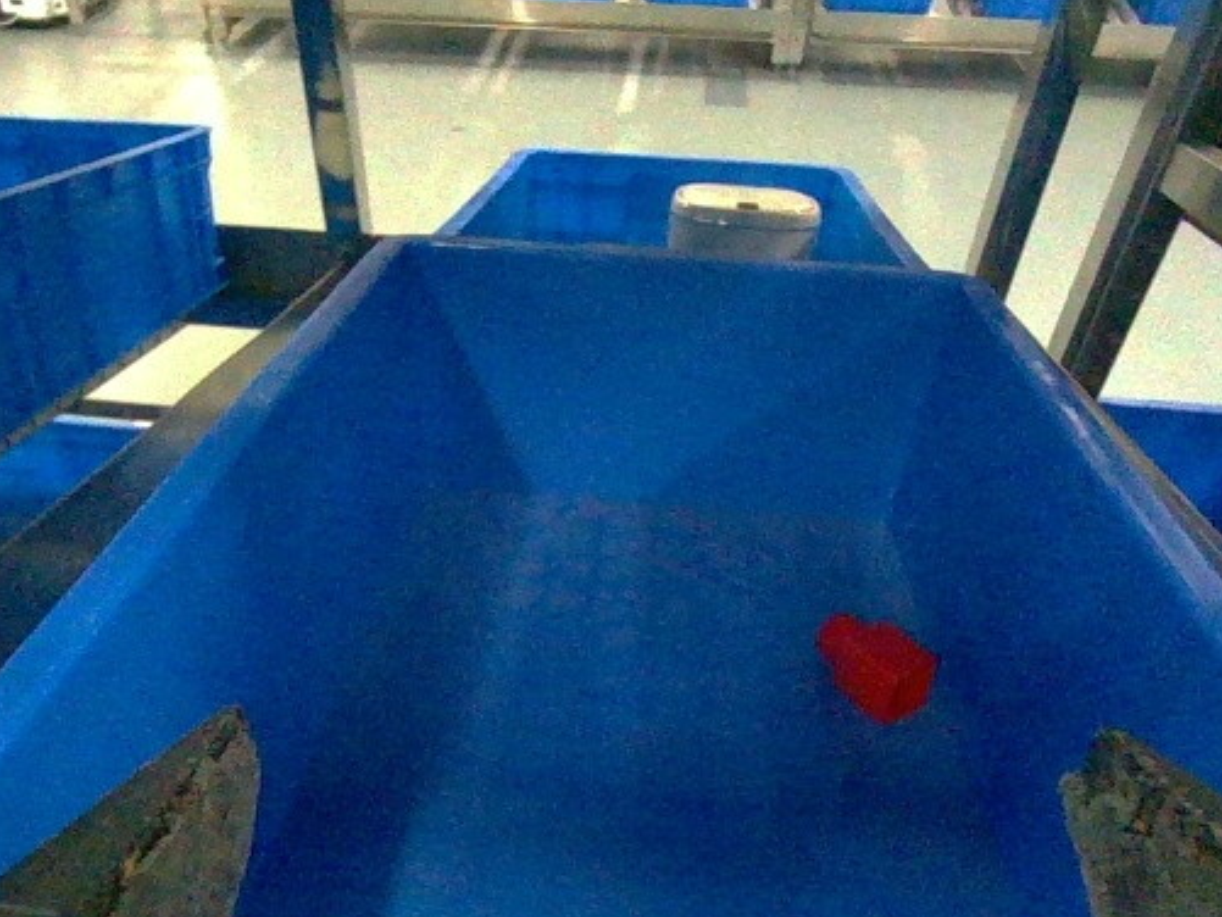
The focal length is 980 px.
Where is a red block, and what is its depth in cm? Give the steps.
Pixel: (879, 669)
Opposite edges: (831, 617), (920, 707)
Size in the image = √((920 - 831)² + (707 - 617)²) = 127 px
Physical size ≈ 6.4 cm
Depth = focal length · physical size / size in the image = 980 · 6.4 / 127 = 49.4 cm
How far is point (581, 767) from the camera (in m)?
0.47
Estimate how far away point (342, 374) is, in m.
0.47
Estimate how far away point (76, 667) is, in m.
0.26
